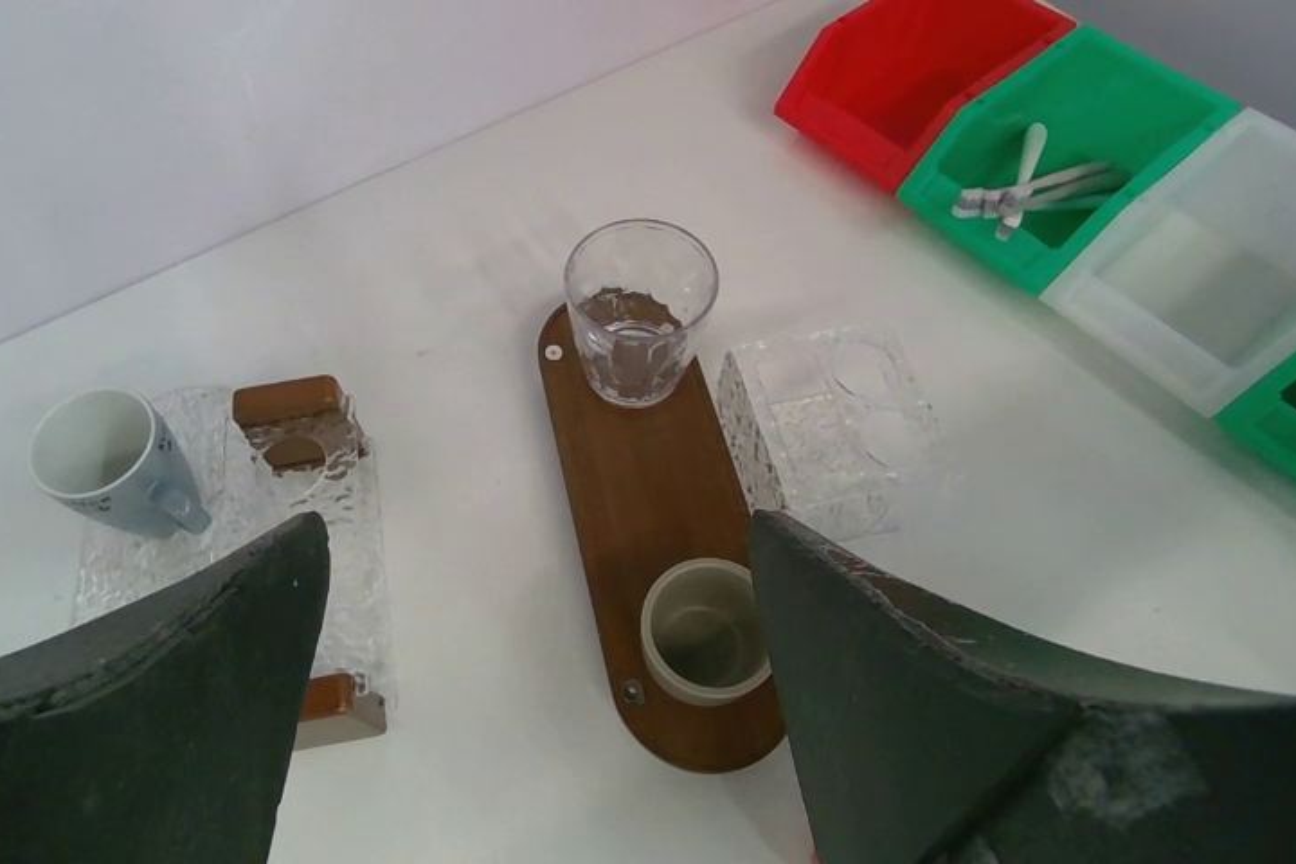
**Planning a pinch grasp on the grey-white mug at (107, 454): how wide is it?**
2.6 in wide.

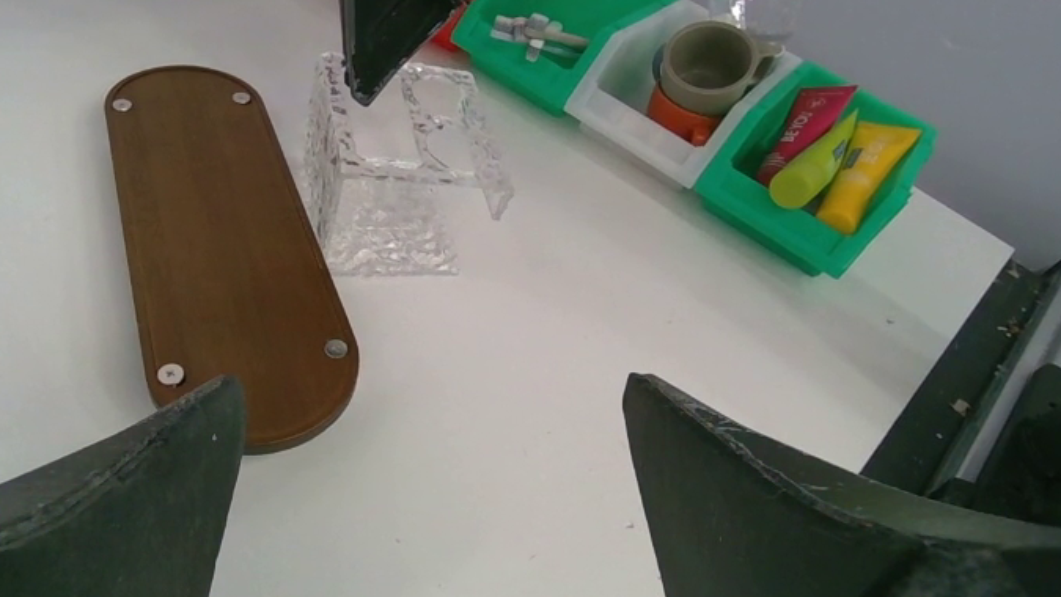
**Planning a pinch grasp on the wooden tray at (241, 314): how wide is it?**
3.9 in wide.

